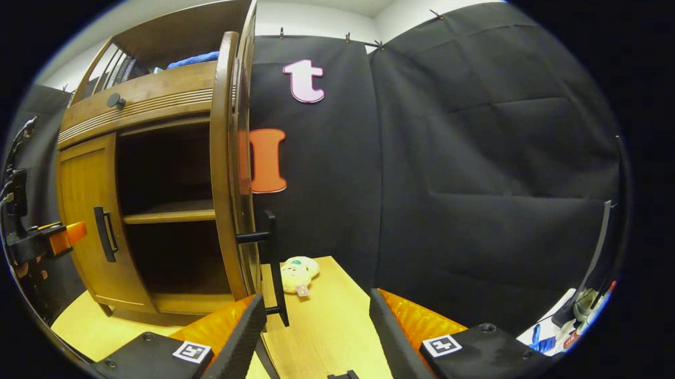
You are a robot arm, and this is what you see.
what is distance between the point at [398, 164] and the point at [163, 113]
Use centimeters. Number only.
100.7
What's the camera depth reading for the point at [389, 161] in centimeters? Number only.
111.3
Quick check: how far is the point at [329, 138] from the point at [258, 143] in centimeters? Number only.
36.2
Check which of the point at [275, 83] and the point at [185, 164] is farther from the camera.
point at [275, 83]
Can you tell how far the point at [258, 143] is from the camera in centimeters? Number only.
95.4
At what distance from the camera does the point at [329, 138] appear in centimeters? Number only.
108.5
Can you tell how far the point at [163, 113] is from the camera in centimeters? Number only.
31.5
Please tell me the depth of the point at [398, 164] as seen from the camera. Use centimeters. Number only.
106.5
